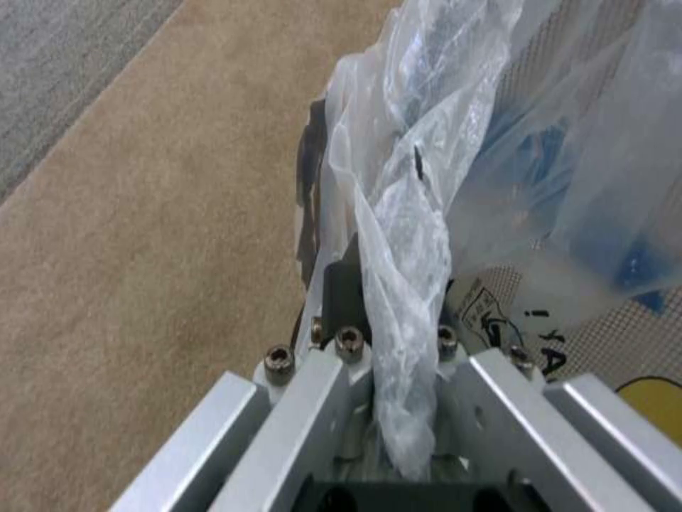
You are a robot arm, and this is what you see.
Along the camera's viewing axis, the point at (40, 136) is 47.6 centimetres out.
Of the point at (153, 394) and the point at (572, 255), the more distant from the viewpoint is the point at (153, 394).
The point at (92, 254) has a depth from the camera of 40.2 centimetres.
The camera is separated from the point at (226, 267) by 40.7 centimetres.
